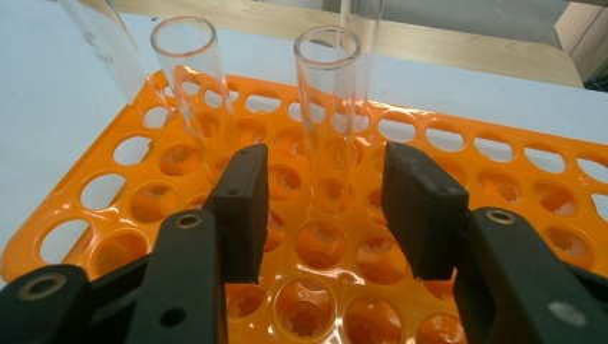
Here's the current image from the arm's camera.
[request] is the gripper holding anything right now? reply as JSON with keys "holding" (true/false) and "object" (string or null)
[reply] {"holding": false, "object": null}
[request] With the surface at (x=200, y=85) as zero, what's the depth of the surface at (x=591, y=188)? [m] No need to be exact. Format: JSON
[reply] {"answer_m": 0.05}
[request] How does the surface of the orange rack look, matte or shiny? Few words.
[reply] Smooth and shiny
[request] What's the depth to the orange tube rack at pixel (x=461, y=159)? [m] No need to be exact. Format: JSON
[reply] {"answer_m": 0.14}
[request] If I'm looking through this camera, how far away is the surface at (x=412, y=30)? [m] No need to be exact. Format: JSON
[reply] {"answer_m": 0.33}
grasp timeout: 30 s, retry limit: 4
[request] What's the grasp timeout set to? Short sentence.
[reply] The grasp timeout is set to 30 s.
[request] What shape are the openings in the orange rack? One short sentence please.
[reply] The openings are round.
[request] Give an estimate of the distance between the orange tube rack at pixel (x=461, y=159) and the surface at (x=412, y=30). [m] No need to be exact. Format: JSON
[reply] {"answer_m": 0.25}
